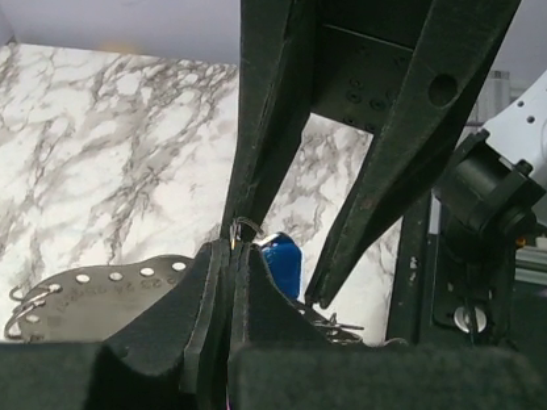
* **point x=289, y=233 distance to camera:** 59.8 cm
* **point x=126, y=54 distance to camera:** 83.7 cm
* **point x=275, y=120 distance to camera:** 17.3 cm
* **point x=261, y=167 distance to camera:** 17.5 cm
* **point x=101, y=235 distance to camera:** 61.1 cm
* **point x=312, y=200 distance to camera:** 62.5 cm
